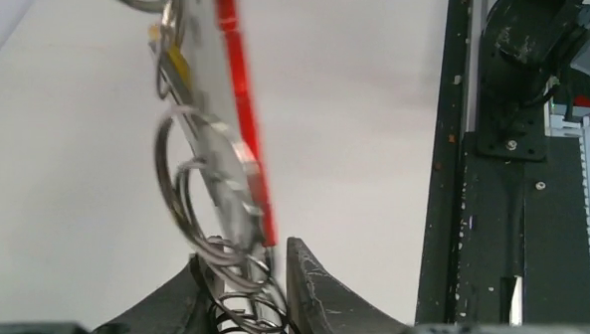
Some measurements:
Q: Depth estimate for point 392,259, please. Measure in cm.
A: Around 45.2 cm
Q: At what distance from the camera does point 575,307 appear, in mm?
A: Around 407 mm
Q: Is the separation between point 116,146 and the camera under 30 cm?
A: Nope
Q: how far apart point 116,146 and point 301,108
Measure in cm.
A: Around 25.5 cm
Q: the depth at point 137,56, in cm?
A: Around 65.6 cm
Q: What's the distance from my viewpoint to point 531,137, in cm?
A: Around 49.9 cm
